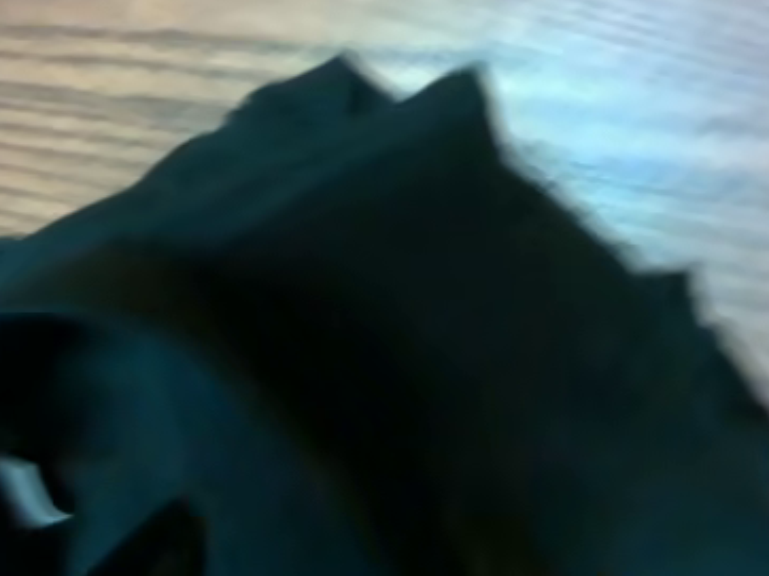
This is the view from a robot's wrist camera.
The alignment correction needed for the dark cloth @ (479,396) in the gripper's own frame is 4.3 cm right and 3.5 cm down.
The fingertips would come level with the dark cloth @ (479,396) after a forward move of 8.7 cm.
